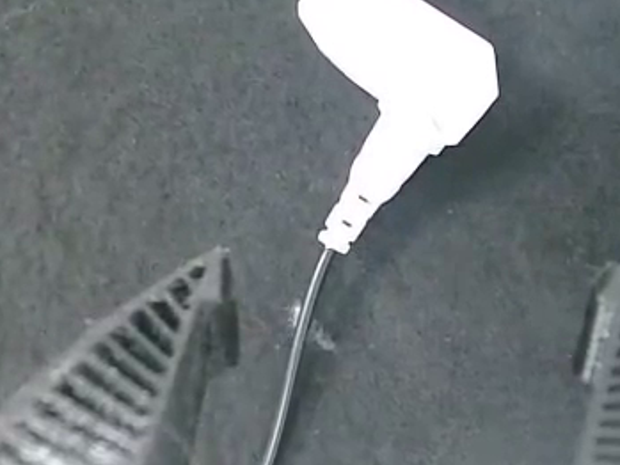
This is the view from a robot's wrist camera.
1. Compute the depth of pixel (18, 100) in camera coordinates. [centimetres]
The camera is 23.7 centimetres from pixel (18, 100).
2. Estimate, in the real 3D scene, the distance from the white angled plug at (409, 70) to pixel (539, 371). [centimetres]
Looks like 7.8 centimetres.
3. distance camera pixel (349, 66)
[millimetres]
209 millimetres or so.
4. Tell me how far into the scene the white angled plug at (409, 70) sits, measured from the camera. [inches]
Roughly 7.6 inches from the viewpoint.
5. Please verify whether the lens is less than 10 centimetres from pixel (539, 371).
Nope
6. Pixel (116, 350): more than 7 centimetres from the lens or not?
Yep
